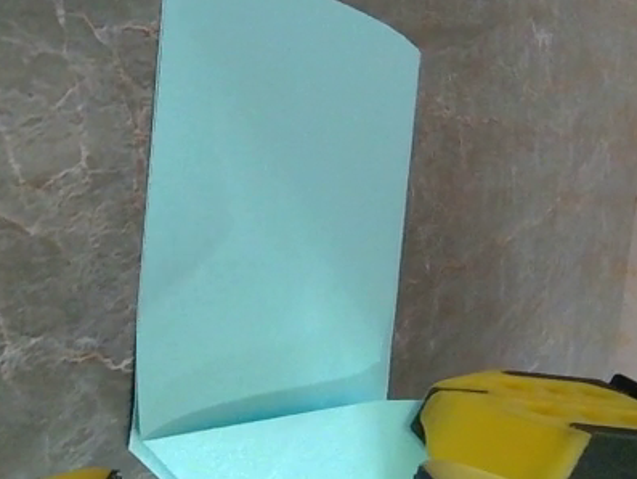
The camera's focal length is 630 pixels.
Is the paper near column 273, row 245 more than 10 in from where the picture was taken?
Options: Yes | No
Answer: No
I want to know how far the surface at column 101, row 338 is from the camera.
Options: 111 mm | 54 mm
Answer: 111 mm
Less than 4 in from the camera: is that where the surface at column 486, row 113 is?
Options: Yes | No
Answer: No
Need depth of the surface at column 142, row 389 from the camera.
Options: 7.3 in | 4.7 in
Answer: 4.7 in
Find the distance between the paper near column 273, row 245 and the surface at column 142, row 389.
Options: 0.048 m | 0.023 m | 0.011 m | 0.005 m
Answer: 0.048 m
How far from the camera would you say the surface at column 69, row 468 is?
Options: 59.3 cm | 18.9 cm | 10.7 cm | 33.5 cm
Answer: 10.7 cm
